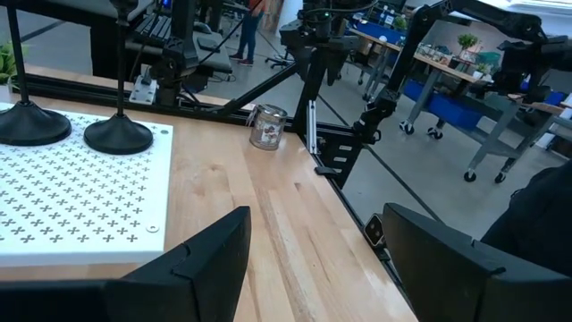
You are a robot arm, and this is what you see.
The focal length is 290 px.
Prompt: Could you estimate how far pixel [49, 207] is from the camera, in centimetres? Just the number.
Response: 22.5

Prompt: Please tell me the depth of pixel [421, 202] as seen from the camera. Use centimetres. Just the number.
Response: 245.1

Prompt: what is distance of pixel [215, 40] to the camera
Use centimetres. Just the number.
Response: 133.4

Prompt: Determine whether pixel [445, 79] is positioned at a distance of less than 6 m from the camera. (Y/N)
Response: Y

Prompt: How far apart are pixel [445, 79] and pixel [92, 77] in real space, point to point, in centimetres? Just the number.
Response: 384.5

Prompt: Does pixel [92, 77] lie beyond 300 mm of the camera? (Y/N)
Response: Y

